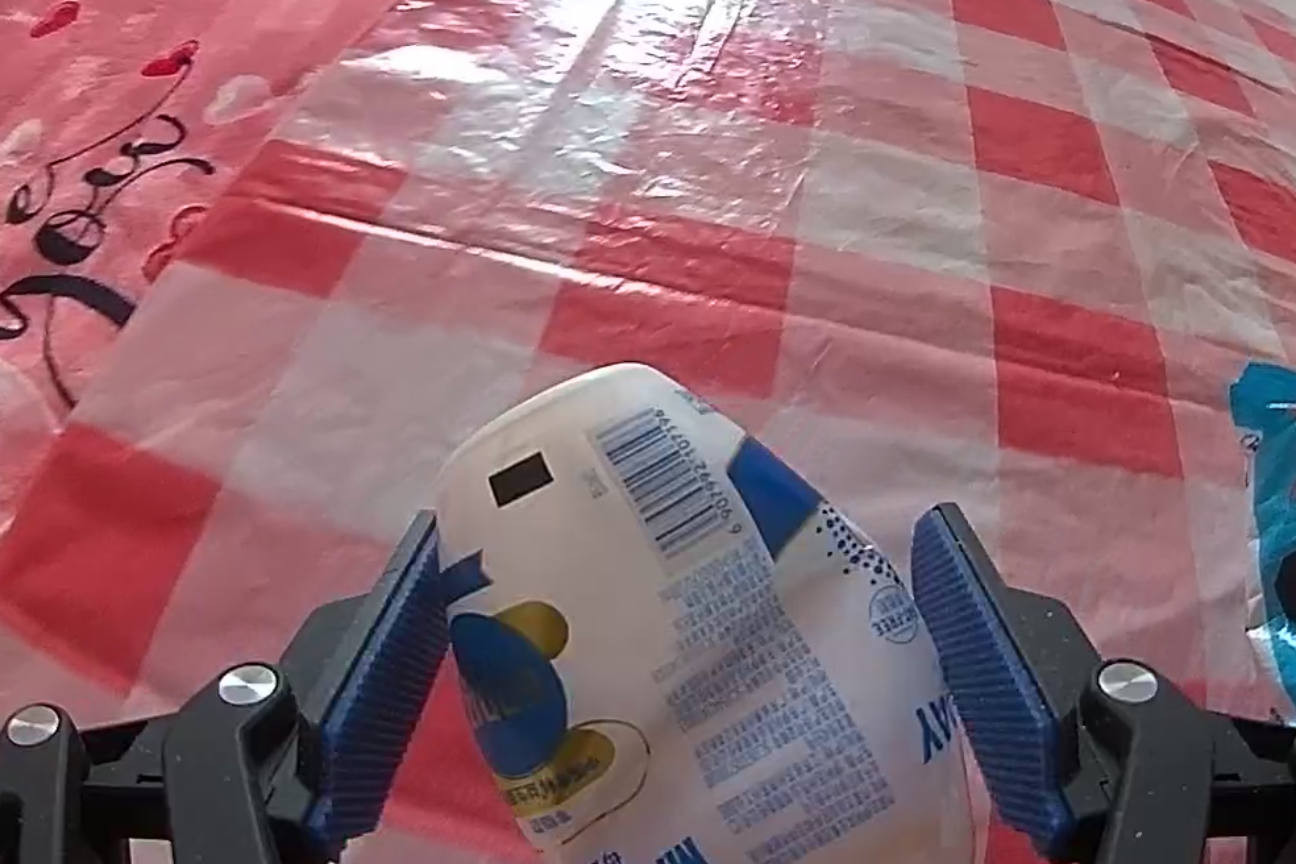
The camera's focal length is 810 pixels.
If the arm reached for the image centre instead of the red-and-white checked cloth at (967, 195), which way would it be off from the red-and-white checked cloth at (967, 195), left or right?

Left

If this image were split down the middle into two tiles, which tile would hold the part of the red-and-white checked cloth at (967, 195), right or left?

Right

